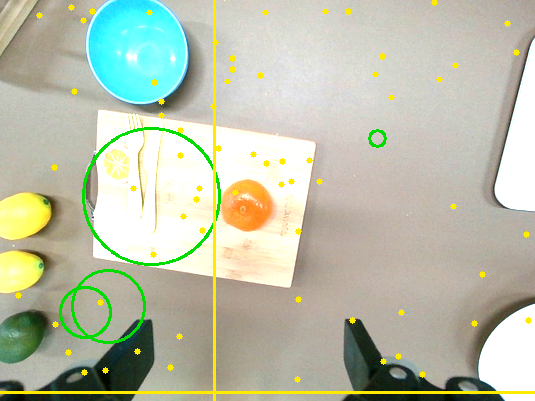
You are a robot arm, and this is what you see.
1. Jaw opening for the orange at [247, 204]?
7.3 centimeters
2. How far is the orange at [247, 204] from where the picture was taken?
44.2 centimeters
